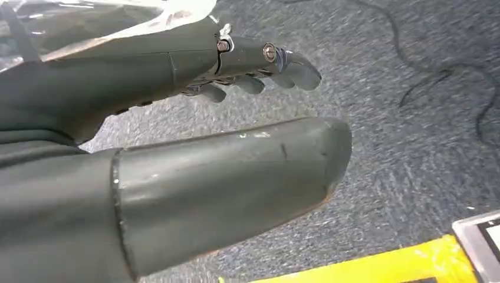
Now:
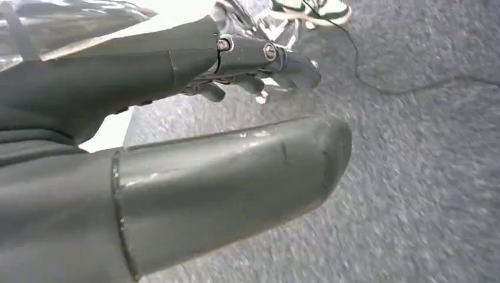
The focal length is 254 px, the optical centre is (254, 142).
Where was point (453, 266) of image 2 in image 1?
[355, 146]
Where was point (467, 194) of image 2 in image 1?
[355, 92]
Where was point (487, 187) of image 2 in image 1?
[367, 83]
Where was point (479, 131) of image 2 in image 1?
[355, 46]
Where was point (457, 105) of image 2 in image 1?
[339, 31]
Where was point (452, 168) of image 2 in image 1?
[343, 77]
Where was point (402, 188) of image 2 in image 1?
[312, 103]
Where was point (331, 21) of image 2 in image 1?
out of view
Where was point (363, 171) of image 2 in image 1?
[282, 100]
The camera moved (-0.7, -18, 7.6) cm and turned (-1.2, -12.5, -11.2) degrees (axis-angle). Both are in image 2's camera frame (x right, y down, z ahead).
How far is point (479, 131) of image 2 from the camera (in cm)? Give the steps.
Same point in image 1: (355, 46)
Lens distortion: small
Without the rotation = (355, 46) rotated by (1.2, 12.5, 11.2) degrees = (448, 57)
Parallax in y = 57 − 131 = -74 px
Pixels from centre = 57 − 142 = -85 px
Depth = (focal length × move down − pixels from centre × move ahead) ÷ parallax = (254 × (-18) − (-85) × 7.6) ÷ (-74) = (-4572 − (-646)) ÷ (-74) = -3926 ÷ (-74) = 53.1 cm
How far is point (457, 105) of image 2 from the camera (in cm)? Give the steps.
Same point in image 1: (339, 31)
Lens distortion: small
Without the rotation = (339, 31) rotated by (1.2, 12.5, 11.2) degrees = (432, 38)
Parallax in y = 38 − 105 = -67 px
Pixels from centre = 38 − 142 = -104 px
Depth = (focal length × move down − pixels from centre × move ahead) ÷ parallax = (254 × (-18) − (-104) × 7.6) ÷ (-67) = (-4572 − (-790.4)) ÷ (-67) = -3781.6 ÷ (-67) = 56.4 cm
